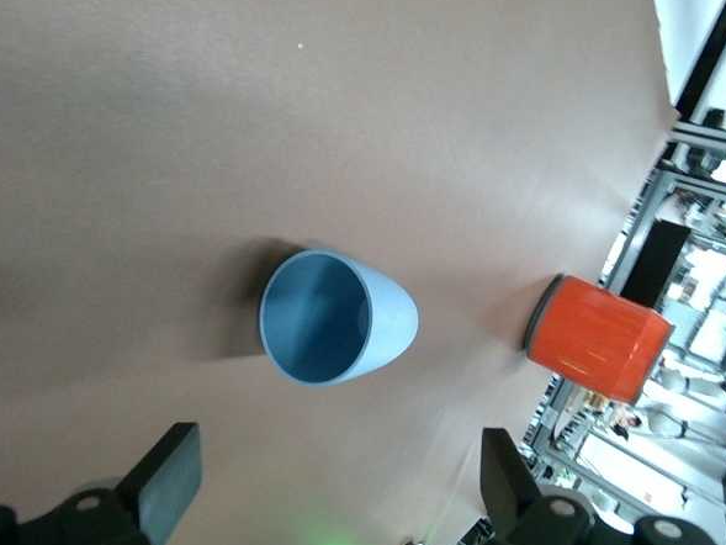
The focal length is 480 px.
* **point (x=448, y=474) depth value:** 0.826 m
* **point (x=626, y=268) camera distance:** 1.837 m
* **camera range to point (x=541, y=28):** 0.434 m
